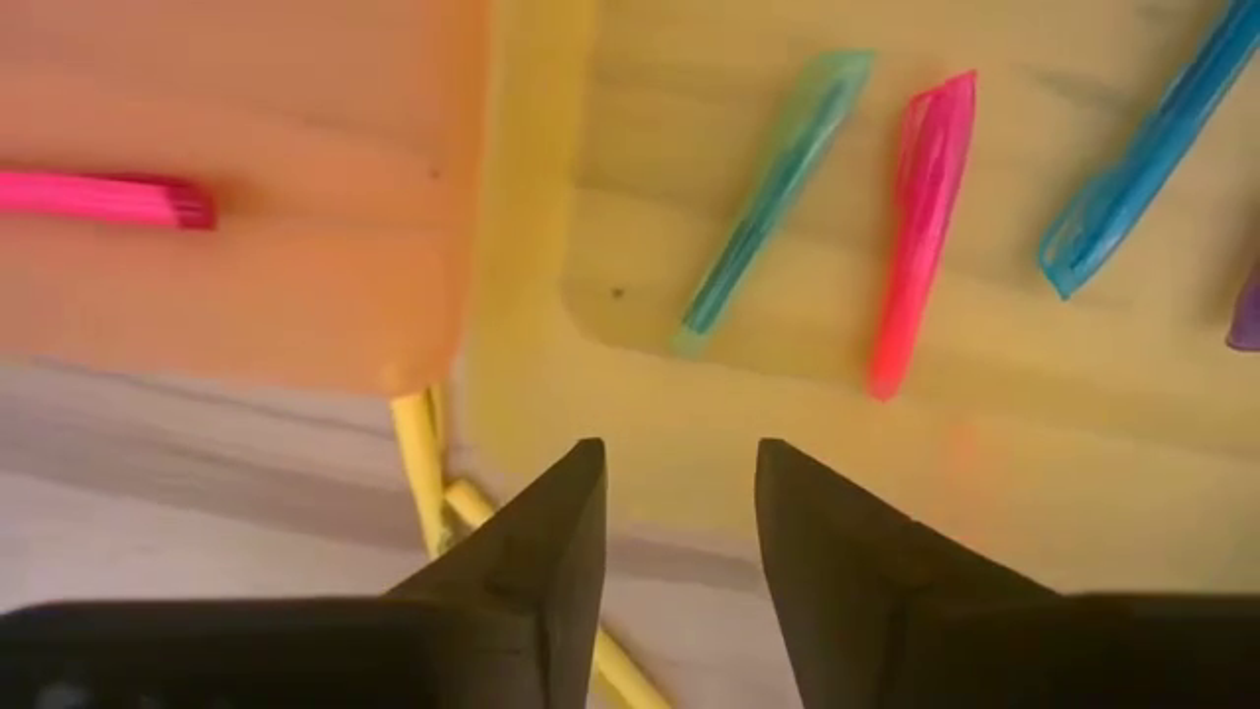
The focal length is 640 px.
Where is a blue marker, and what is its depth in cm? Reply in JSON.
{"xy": [1142, 158], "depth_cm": 15.6}
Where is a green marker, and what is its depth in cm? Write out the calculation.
Position in the image: (778, 188)
Edge pixels: (698, 349), (848, 50)
Apparent size = √((848 − 698)² + (349 − 50)²) = 335 px
True size ≈ 8.9 cm
Depth = focal length × true size / apparent size = 640 × 8.9 / 335 = 17.0 cm
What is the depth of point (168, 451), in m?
0.23
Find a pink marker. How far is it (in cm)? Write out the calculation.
Position in the image: (924, 227)
Edge pixels: (892, 397), (945, 82)
Apparent size = √((945 − 892)² + (397 − 82)²) = 319 px
True size ≈ 8.6 cm
Depth = focal length × true size / apparent size = 640 × 8.6 / 319 = 17.3 cm
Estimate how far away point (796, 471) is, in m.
0.09
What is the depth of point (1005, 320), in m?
0.18
